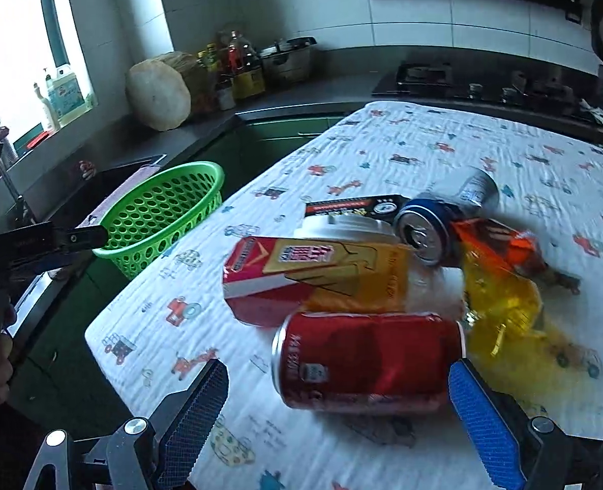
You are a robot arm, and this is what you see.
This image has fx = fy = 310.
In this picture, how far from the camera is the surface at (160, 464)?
6.0 cm
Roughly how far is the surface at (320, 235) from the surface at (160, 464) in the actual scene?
19.7 cm
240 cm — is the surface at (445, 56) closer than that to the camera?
Yes
